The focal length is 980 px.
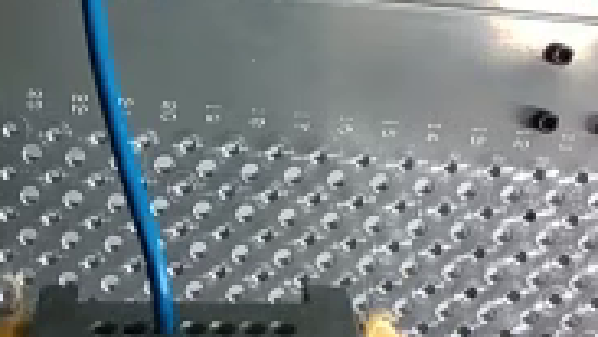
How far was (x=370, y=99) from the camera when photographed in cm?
44.8

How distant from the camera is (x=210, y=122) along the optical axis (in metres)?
0.441

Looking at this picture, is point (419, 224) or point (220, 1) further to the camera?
point (419, 224)

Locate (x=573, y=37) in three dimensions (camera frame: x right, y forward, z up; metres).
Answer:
(0.118, 0.452, 0.056)

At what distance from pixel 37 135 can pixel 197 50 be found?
8.1 centimetres

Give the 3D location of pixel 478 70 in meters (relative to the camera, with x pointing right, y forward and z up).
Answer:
(0.078, 0.450, 0.043)

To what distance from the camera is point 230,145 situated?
0.449 metres

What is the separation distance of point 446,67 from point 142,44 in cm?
13.4

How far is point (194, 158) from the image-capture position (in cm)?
44.4

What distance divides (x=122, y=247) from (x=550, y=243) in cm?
20.1

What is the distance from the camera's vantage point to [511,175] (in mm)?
465

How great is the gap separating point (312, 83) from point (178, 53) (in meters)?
0.061

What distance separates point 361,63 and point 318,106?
0.085ft

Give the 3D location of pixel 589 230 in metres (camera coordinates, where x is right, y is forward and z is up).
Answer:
(0.134, 0.477, -0.029)

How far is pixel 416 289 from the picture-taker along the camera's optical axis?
476 mm

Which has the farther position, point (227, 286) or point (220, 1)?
point (227, 286)

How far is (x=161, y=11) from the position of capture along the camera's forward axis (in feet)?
1.394

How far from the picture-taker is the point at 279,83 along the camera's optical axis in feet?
1.444

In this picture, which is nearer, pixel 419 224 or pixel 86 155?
pixel 86 155

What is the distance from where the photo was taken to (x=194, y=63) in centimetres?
43.3

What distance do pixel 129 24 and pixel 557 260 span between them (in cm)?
22.8
